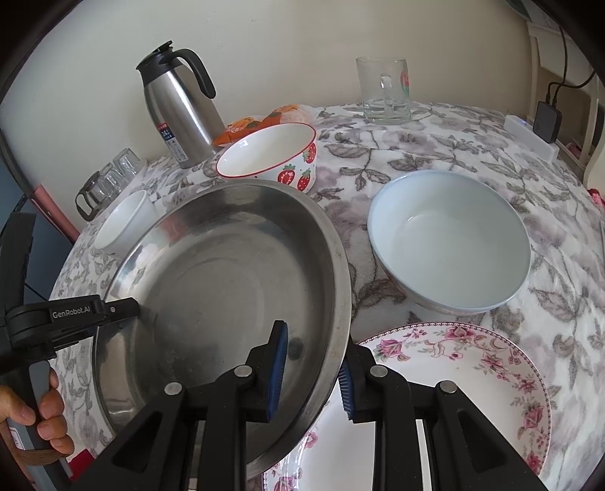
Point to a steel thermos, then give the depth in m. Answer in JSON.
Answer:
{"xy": [178, 110], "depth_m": 0.308}

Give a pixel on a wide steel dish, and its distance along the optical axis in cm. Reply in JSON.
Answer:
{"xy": [227, 283], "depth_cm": 17.5}

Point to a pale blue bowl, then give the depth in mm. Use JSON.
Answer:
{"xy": [450, 242], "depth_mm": 149}

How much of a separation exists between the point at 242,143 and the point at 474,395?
33.8 cm

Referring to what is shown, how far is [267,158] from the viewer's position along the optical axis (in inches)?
10.85

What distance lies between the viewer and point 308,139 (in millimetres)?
224

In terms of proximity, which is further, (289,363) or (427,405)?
(289,363)

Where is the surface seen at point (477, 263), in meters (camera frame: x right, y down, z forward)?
(0.123, -0.002, 0.135)

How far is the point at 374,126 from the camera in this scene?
31.2cm

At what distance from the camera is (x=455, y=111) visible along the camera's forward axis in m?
0.307

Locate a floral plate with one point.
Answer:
(454,378)

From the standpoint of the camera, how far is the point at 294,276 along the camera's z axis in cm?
15.8

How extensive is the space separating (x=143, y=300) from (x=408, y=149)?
1.178 feet

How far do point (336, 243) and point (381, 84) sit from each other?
295 mm

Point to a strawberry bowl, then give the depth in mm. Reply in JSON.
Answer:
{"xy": [272, 155], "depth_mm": 273}

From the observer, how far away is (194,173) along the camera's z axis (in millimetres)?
352

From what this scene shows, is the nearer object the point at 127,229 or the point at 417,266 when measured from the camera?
the point at 417,266

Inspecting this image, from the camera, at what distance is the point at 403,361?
12.7 cm

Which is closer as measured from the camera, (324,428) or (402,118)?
(324,428)

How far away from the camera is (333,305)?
0.352ft

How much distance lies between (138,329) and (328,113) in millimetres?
463

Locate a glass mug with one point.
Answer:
(386, 91)

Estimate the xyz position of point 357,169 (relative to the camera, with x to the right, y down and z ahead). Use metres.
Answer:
(0.059, -0.114, 0.253)
